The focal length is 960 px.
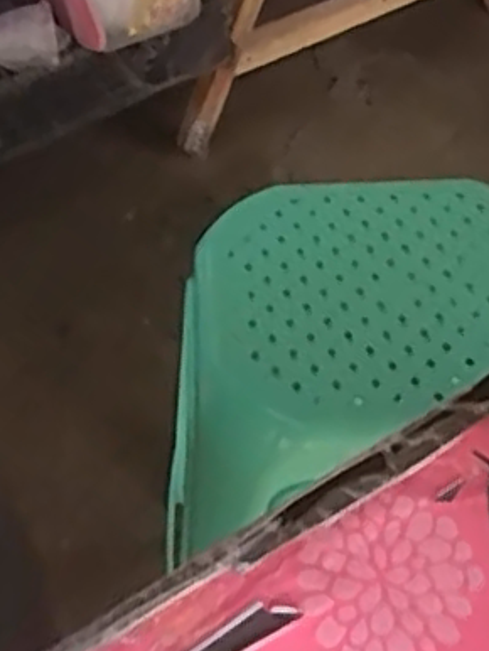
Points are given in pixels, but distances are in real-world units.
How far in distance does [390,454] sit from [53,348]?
1.120 metres

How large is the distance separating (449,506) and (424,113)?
1.534 meters

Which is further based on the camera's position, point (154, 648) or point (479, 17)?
point (479, 17)

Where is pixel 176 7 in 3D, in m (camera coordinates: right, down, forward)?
(-0.105, -0.488, 1.419)

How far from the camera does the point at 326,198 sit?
859 mm

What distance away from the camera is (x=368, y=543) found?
376mm

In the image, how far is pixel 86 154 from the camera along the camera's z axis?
173.5 centimetres

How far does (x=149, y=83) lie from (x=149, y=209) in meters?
0.228

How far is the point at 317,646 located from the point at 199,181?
145.5 cm

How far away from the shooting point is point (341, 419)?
712 millimetres

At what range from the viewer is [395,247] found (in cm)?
82.1

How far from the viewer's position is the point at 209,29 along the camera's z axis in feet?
5.095

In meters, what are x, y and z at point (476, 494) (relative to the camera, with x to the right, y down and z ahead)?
(0.090, 0.065, 0.387)

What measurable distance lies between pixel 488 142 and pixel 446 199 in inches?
39.07

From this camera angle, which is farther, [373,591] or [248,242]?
[248,242]

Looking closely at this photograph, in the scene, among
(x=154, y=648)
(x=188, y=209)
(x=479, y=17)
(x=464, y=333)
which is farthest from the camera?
(x=479, y=17)

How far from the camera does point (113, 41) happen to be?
142.4cm

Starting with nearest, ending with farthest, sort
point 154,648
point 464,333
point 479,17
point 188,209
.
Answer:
point 154,648, point 464,333, point 188,209, point 479,17

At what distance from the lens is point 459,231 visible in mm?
828

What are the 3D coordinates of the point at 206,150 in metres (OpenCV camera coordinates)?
(-0.073, -0.334, 1.800)

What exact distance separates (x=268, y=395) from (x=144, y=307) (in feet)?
2.630

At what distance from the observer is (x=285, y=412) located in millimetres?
728

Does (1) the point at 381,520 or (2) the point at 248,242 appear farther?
(2) the point at 248,242
